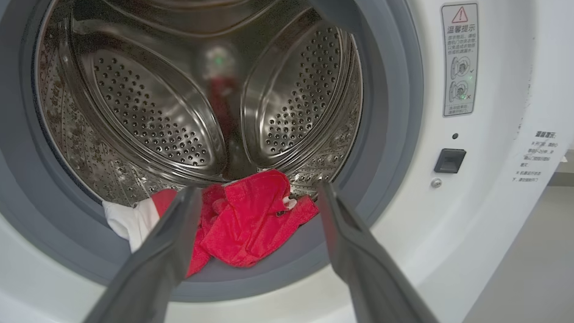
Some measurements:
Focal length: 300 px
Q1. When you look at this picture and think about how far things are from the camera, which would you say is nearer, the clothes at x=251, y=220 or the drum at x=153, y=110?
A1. clothes

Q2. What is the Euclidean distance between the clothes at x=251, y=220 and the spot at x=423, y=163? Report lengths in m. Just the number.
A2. 0.182

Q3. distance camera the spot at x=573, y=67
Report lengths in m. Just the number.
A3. 0.210

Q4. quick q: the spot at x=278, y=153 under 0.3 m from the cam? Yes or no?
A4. no

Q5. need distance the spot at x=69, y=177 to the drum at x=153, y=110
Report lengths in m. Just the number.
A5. 0.300

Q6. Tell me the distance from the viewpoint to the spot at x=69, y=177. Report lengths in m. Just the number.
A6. 0.277

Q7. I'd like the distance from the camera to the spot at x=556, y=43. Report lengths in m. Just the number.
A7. 0.199

